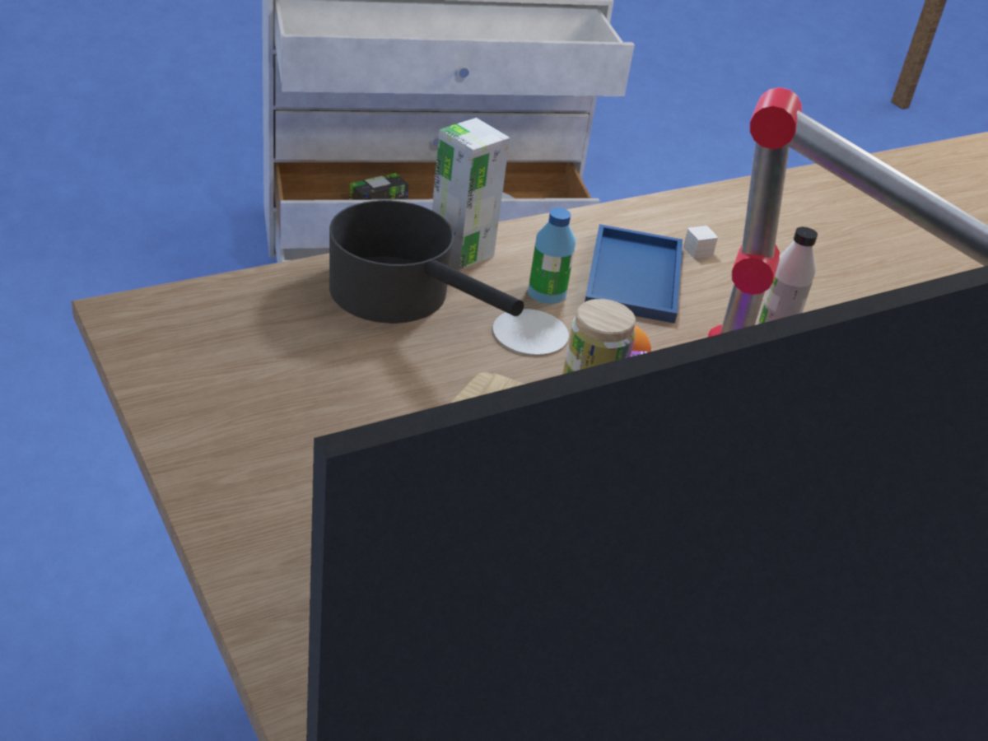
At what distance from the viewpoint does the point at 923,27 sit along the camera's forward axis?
4.268 m

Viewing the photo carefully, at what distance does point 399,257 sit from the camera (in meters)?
1.729

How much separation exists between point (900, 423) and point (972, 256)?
0.467m

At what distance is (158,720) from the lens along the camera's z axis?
201.4cm

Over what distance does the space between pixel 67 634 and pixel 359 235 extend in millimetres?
989

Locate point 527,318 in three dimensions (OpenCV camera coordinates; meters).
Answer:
(0.046, -0.073, 1.643)

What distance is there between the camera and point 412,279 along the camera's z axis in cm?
156.7

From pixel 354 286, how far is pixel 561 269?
29.2cm

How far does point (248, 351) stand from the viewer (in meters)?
1.520

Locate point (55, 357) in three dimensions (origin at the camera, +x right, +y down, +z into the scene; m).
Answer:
(-1.017, -0.030, 2.742)

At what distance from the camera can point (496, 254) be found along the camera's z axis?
177.3cm

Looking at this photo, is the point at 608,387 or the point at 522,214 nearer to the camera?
the point at 608,387

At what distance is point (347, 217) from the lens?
5.424ft

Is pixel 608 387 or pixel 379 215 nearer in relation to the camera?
pixel 608 387

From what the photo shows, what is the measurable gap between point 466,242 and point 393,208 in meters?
0.115

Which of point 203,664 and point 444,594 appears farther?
point 203,664

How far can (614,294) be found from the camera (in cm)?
171.8
